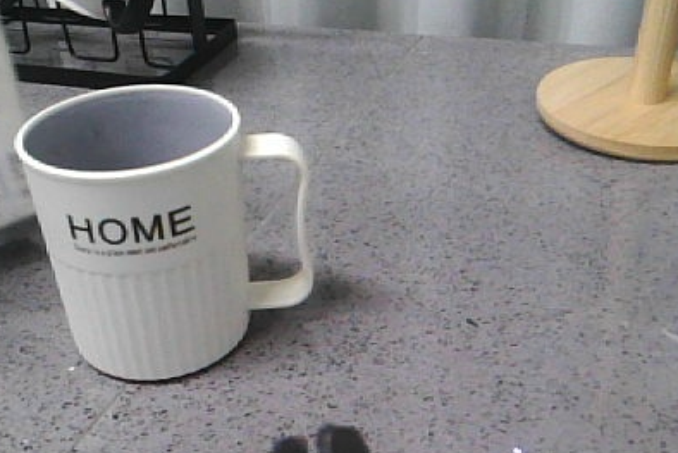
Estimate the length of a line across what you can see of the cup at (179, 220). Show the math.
Actual size ≈ 11.6 cm
Opposite edges: (139, 87), (222, 359)
Size in the image = sqrt((222 - 139)^2 + (359 - 87)^2) = 284 px
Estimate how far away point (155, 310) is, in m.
0.320
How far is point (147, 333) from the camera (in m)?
0.326
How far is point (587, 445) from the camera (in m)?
0.301
